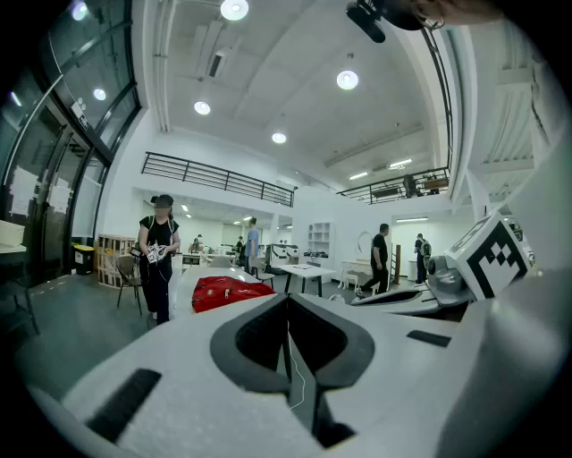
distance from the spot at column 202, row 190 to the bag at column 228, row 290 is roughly 15 ft
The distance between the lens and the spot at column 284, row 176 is 19 ft.
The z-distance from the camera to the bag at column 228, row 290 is 2 ft.
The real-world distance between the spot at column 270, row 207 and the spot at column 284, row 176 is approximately 6 ft.
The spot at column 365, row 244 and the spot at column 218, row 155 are 18 ft apart.
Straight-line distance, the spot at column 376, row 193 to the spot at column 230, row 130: 20 ft.
